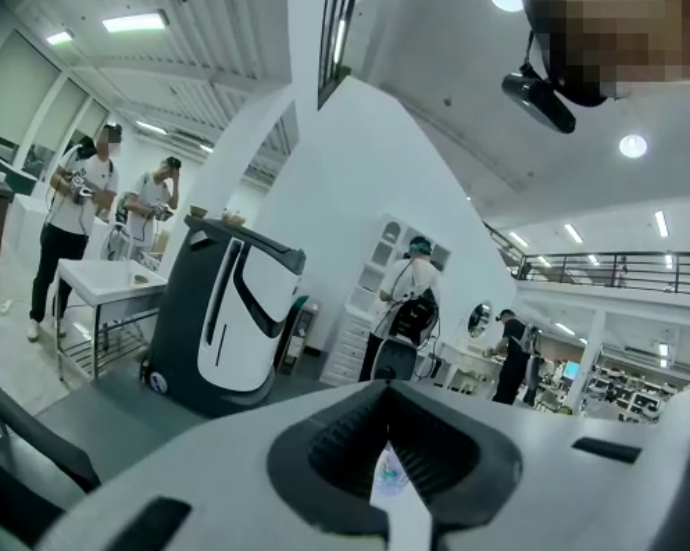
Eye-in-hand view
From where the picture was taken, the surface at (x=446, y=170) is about 248 centimetres away.
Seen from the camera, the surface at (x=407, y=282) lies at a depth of 142 centimetres.
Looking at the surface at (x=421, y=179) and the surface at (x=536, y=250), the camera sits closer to the surface at (x=421, y=179).
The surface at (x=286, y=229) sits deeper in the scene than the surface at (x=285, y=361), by 58 centimetres.
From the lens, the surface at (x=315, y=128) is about 230 centimetres away.
